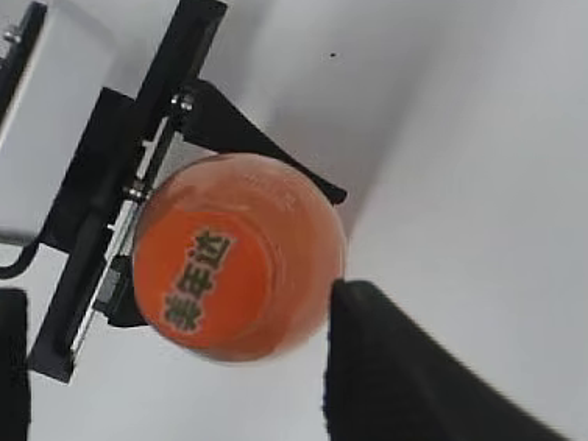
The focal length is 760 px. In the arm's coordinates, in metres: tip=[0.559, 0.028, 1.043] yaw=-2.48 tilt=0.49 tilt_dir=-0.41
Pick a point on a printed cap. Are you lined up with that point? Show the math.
Printed cap: pixel (200, 264)
Spot straight below the gripper: (221, 307)
Gap right in the image ≈ -0.005 m
Gap up in the image ≈ 0.009 m
Image right, in the arm's axes = (cos(yaw), sin(yaw)) = (cos(-2.48), sin(-2.48)) = (-0.789, -0.614)
Image up, in the arm's axes = (-sin(yaw), cos(yaw)) = (0.614, -0.789)
Move = gap right * image right + gap up * image up = -0.005 * (-0.789, -0.614) + 0.009 * (0.614, -0.789) = (0.009, -0.004) m
Goal = tip + move = (0.559, 0.028) + (0.009, -0.004) = (0.568, 0.024) m
Distance to move = sqrt(0.009^2 + (-0.004)^2) = 0.010 m
Lined up (within 0.02 m)? 0.010 < 0.02, so yes
